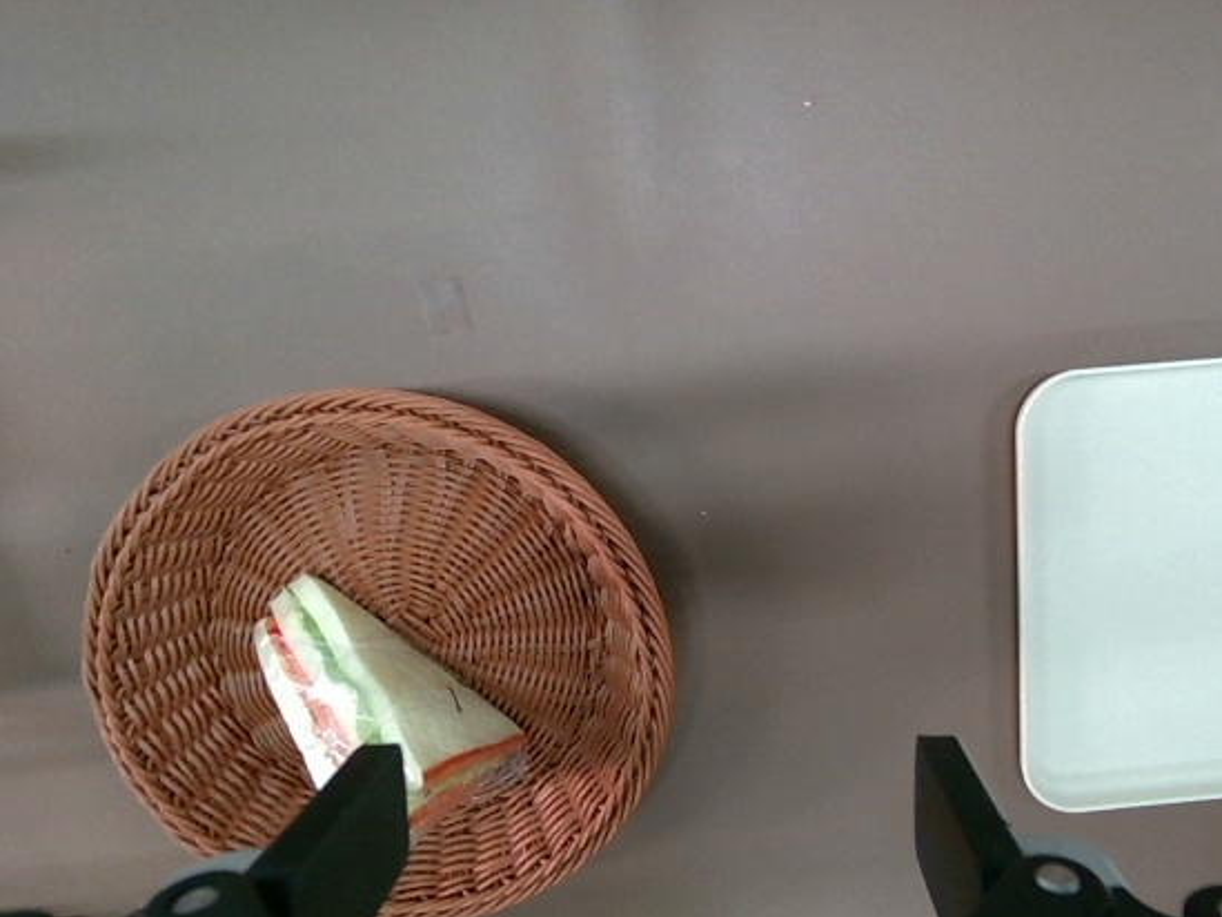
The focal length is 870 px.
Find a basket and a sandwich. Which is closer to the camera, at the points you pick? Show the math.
Basket: at (479, 537), depth ≈ 46.6 cm
Sandwich: at (372, 704), depth ≈ 40.3 cm
Depths: 40.3 < 46.6
Answer: sandwich
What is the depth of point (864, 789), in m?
0.514
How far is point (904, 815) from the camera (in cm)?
51.8
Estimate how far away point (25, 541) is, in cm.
47.9
